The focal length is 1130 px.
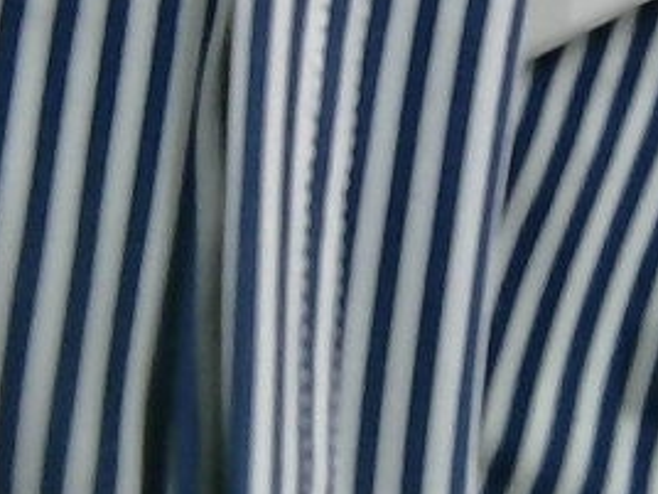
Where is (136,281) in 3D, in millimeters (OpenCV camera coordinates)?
(-24, 4, 147)

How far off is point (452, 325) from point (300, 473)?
0.03 m

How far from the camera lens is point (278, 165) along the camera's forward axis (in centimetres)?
14.2

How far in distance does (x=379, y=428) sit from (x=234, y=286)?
2.7 cm

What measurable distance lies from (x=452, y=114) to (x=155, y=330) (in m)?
0.05

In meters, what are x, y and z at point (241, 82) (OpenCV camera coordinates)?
(-0.011, -0.020, 0.140)

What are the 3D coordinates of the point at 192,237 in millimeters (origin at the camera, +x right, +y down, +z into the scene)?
(-17, -1, 146)

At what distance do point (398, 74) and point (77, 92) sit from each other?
0.04m

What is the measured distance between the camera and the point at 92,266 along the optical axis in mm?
146

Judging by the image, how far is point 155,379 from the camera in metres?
0.15

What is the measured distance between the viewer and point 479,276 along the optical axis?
0.15 meters

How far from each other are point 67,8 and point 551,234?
0.07 meters

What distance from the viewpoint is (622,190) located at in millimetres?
156

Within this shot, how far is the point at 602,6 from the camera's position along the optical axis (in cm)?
15.2

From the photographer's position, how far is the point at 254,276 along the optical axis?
5.57 inches

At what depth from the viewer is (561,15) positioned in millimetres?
152

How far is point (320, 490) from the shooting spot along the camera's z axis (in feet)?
0.48
